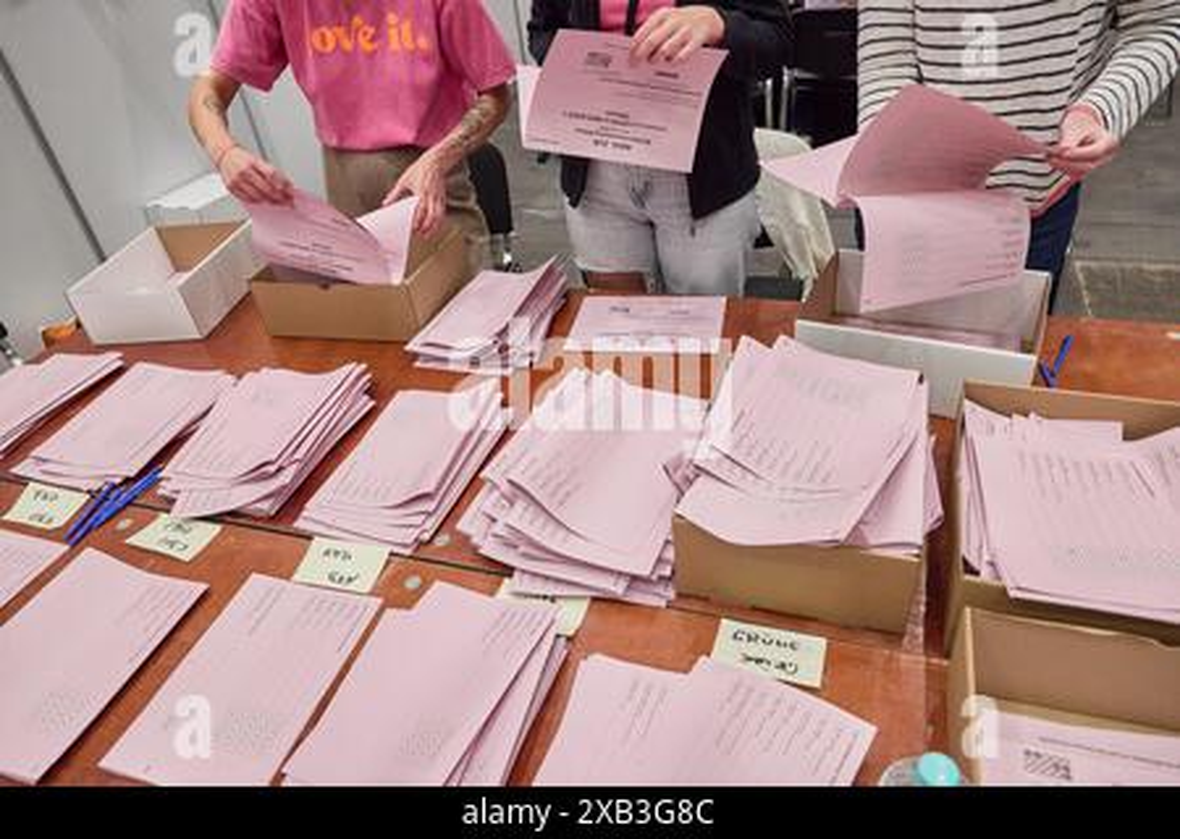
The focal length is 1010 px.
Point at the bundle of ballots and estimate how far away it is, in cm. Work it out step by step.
Position in the image: (814, 454)
Edge pixels: (701, 441), (932, 468)
Apparent size = sqrt((932 - 701)^2 + (468 - 441)^2) = 233 px
True size: about 28.0 cm
Depth = focal length * true size / apparent size = 1010 * 28.0 / 233 = 121.4 cm
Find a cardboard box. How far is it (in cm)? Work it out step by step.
Position in the image: (932, 315)
Edge pixels: (798, 318), (1042, 342)
Apparent size = sqrt((1042 - 798)^2 + (342 - 318)^2) = 245 px
True size: about 35.4 cm
Depth = focal length * true size / apparent size = 1010 * 35.4 / 245 = 145.9 cm
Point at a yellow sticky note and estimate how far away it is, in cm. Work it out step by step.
Position in the image: (772, 651)
Edge pixels: (717, 638), (822, 664)
Apparent size = sqrt((822 - 717)^2 + (664 - 638)^2) = 108 px
True size: about 12.4 cm
Depth = focal length * true size / apparent size = 1010 * 12.4 / 108 = 116.0 cm
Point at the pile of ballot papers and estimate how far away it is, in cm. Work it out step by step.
Position in the image: (698, 730)
Edge pixels: (562, 724), (871, 738)
Apparent size = sqrt((871 - 562)^2 + (738 - 724)^2) = 309 px
True size: about 32.9 cm
Depth = focal length * true size / apparent size = 1010 * 32.9 / 309 = 107.5 cm
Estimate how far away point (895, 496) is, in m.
1.150
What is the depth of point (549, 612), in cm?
121.4
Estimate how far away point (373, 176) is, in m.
2.022
